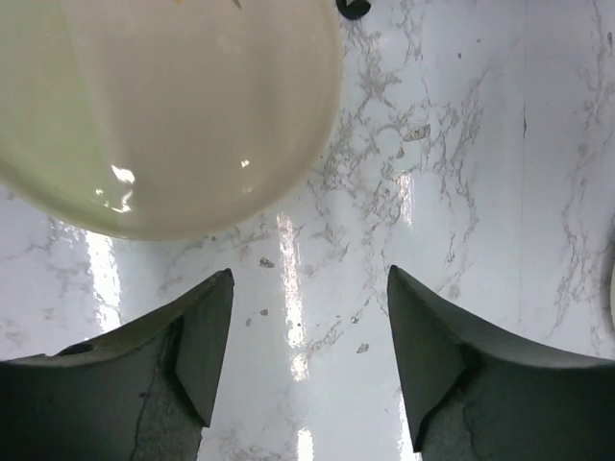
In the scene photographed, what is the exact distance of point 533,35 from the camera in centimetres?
31.4

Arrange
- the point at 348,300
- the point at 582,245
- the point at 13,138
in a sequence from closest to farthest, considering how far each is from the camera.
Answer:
1. the point at 13,138
2. the point at 348,300
3. the point at 582,245

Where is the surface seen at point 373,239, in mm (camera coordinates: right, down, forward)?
(45, 6, 278)

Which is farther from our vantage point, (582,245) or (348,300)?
(582,245)

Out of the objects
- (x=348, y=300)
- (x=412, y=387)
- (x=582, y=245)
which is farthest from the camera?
(x=582, y=245)

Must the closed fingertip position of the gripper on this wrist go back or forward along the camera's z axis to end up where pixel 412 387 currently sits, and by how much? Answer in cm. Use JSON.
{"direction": "back", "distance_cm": 3.6}

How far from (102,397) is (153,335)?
0.079ft

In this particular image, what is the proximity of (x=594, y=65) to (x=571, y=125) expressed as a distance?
2.40 inches

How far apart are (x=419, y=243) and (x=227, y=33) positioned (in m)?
0.20

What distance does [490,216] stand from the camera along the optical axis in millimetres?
321

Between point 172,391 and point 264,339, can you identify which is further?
point 264,339

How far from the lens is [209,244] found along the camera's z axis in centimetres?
23.3

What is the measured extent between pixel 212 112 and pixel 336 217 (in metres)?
0.11

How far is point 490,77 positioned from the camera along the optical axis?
302 millimetres

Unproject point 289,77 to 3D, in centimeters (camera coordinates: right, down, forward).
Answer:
(-1.5, -9.8, 23.9)

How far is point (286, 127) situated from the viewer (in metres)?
0.24

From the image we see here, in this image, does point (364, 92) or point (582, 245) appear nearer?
point (364, 92)

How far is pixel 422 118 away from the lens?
282mm

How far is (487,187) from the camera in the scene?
0.32m

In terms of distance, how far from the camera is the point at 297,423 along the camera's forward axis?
27.3 centimetres

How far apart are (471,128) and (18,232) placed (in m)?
0.31

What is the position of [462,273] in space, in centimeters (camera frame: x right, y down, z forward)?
(12.6, 3.5, 31.6)

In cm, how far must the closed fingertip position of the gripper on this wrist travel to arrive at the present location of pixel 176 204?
11.3

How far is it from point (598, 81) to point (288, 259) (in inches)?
13.48

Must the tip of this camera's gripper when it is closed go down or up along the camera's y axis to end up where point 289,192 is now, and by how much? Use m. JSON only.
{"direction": "up", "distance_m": 0.044}

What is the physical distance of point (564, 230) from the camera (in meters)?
0.36

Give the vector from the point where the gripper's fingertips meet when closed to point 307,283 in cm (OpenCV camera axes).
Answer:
(-0.2, 1.7, 11.3)
